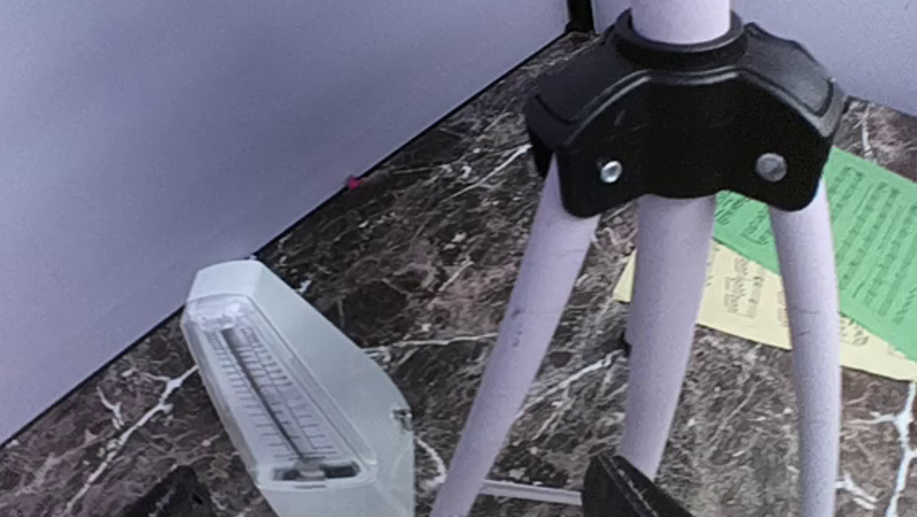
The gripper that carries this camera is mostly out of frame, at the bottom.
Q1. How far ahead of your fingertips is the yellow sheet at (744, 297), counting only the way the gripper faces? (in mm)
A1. 248 mm.

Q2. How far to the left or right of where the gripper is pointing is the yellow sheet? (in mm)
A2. 277 mm to the right.

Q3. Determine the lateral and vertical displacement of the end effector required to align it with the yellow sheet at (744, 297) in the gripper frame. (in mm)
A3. 277 mm to the right and 132 mm down.

